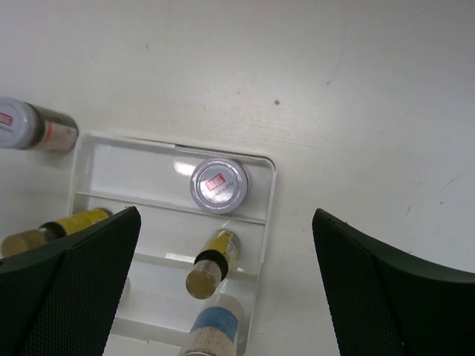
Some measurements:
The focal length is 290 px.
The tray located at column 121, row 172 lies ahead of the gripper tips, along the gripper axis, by 8 in.
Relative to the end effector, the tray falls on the left.
